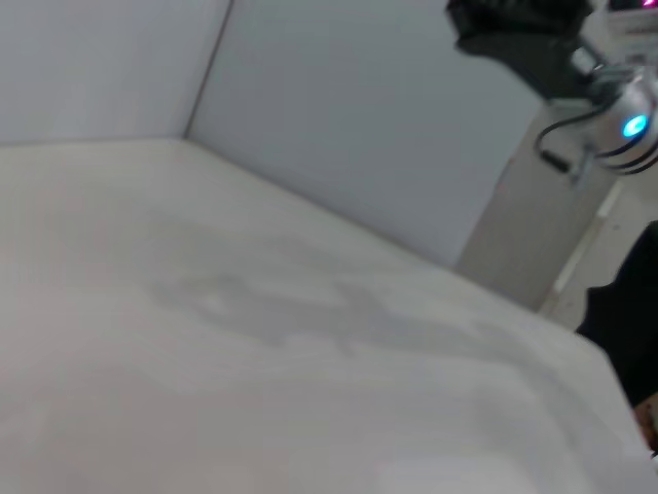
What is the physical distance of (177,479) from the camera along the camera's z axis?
0.27m

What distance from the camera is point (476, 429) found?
42.6 centimetres

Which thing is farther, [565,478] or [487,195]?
[487,195]

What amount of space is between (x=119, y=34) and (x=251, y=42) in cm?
22.1

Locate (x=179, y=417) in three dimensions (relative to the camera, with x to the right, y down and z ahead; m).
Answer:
(-0.071, 0.083, 0.312)

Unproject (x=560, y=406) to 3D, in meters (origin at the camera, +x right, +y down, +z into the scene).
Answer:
(0.200, 0.131, 0.528)

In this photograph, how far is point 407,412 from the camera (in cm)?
41.2

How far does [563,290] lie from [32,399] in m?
1.82

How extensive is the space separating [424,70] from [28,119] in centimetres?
44.0

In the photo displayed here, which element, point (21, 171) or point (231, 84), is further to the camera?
point (231, 84)

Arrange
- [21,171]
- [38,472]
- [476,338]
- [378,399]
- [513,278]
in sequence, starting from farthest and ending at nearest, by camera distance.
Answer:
[513,278] > [476,338] > [21,171] > [378,399] > [38,472]

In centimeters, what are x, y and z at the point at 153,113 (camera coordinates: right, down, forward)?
(-19.7, -15.9, 73.8)

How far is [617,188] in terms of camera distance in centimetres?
173.8

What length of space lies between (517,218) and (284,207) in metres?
1.14

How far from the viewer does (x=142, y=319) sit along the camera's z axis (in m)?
0.38

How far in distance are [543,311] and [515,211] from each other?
38.8 cm

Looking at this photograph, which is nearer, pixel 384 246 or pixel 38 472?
pixel 38 472

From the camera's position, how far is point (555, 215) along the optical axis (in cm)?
180.1

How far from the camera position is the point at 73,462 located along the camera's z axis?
0.26m

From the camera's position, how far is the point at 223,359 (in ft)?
1.24

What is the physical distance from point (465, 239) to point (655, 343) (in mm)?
506

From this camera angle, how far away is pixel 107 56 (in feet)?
1.98

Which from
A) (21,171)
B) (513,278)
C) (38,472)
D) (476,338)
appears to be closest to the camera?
(38,472)
